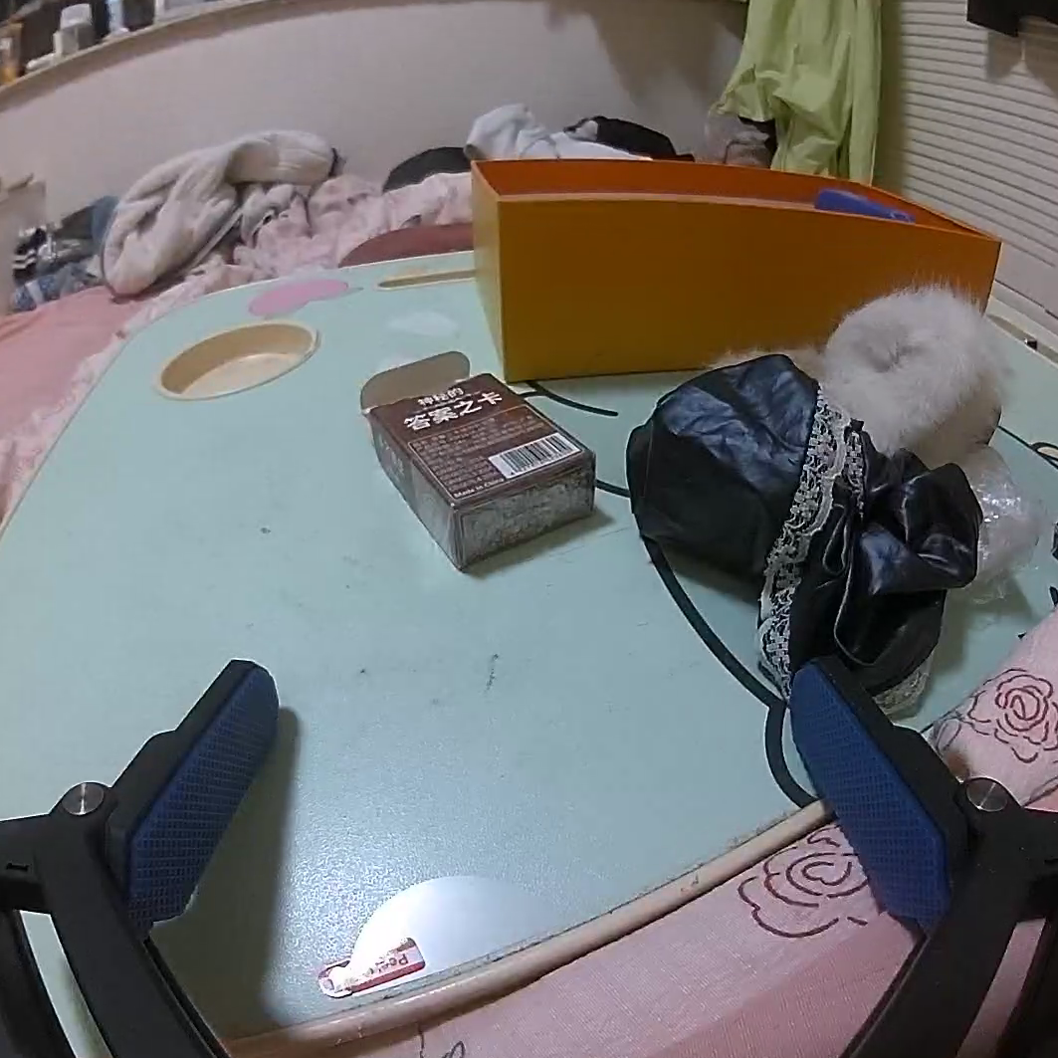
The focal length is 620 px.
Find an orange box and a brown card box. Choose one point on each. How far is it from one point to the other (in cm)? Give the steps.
Orange box: pixel (724, 282), depth ≈ 20.6 cm
Brown card box: pixel (485, 471), depth ≈ 14.7 cm
Difference in the image plane ≈ 10.7 cm
Depth difference = 20.6 - 14.7 = 5.9 cm
Distance = √(difference in the image plane² + depth difference²) = √(10.7² + 5.9²) = 12.2 cm
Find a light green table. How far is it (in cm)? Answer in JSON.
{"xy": [296, 570], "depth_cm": 14.6}
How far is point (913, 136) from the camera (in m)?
0.834
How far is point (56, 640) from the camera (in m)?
0.121
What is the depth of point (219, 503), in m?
0.168
